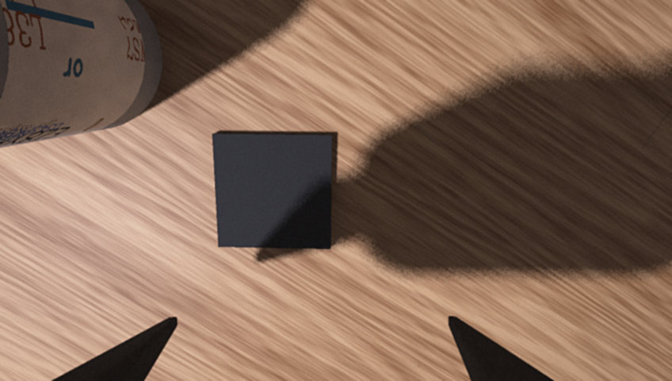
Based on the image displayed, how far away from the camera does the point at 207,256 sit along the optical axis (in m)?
0.186

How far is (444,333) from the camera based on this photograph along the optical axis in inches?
7.51

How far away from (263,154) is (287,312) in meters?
0.069

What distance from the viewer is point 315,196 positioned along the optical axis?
17.5 cm

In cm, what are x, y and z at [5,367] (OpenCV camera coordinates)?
(-15.0, 8.0, 20.1)

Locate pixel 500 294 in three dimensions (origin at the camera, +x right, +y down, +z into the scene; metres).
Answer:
(0.069, 0.044, 0.186)

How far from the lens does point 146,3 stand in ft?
0.537

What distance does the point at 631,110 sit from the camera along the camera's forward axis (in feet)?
0.549

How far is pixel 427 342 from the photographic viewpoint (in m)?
0.192

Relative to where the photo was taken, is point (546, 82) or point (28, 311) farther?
point (28, 311)

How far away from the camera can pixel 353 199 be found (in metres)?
0.178

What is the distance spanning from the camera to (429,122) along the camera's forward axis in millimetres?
171

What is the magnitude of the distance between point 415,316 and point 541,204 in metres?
0.069

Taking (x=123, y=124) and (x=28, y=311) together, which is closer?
(x=123, y=124)

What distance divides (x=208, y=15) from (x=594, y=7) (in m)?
0.140

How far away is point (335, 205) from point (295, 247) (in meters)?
0.023

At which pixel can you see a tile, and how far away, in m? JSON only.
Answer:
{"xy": [273, 190], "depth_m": 0.175}

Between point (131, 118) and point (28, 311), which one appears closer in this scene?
point (131, 118)
